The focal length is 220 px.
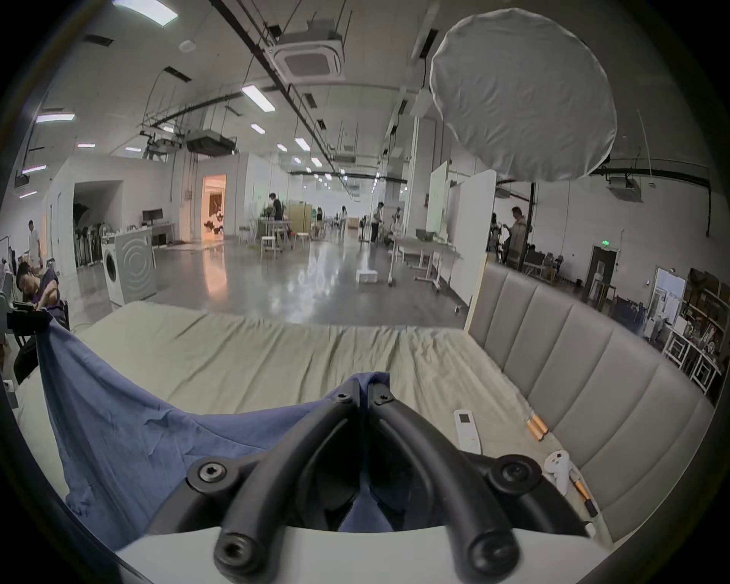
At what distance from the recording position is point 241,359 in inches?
24.88

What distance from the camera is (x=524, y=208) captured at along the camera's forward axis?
22.451 feet

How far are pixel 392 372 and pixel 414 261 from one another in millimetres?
4798

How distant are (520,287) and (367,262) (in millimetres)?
4104

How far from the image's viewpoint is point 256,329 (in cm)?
82.0

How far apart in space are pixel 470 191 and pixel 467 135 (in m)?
2.276

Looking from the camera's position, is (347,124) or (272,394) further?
(347,124)

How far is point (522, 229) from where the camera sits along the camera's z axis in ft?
10.379

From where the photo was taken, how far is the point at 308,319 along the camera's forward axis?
202.3 centimetres

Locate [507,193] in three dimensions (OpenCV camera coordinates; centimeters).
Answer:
(594.3, -413.8, 712.2)

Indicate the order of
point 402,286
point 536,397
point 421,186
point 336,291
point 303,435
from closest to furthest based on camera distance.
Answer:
point 303,435
point 536,397
point 336,291
point 402,286
point 421,186

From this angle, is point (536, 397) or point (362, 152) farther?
point (362, 152)

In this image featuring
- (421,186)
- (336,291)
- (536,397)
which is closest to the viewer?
(536,397)

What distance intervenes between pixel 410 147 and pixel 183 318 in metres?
7.257

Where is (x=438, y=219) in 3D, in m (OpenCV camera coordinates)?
(1.299, -1.294, 3.555)

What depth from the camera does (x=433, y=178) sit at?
394.4cm

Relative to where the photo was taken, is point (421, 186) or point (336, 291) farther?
point (421, 186)

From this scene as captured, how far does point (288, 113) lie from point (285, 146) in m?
1.366

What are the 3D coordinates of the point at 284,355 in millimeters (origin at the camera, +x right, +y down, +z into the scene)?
(-278, 217, 694)

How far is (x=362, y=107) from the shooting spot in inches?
198.08

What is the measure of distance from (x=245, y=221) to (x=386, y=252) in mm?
4589

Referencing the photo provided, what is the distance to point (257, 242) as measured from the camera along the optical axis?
566.1 cm

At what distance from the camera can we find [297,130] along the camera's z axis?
5.497 meters
